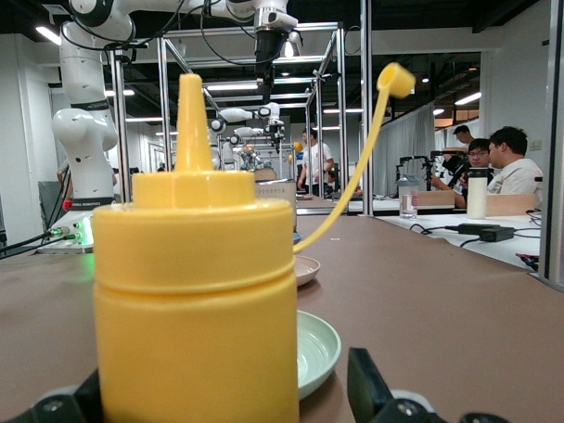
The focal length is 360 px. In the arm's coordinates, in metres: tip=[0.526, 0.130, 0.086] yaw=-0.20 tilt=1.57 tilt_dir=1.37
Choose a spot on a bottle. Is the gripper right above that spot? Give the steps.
Bottle: at (197, 306)
Where the gripper would land: below the picture
Gap right in the picture ≈ -0.006 m
Gap up in the picture ≈ -0.067 m, ignoring height (the point only appears above the landing spot because of the viewpoint)
Picture right, in the arm's axes = (cos(yaw), sin(yaw)) = (cos(-0.20), sin(-0.20)) = (0.980, -0.199)
Picture up, in the arm's axes = (-sin(yaw), cos(yaw)) = (0.199, 0.980)
Move = gap right · picture right + gap up · picture up = -0.006 · (0.980, -0.199) + (-0.067) · (0.199, 0.980) = (-0.019, -0.064) m
Goal = tip + move = (0.526, 0.130) + (-0.019, -0.064) = (0.507, 0.066) m
Distance to move = √((-0.019)² + (-0.064)²) = 0.067 m
Lined up (within 0.02 m)? 0.067 ≥ 0.02, so no
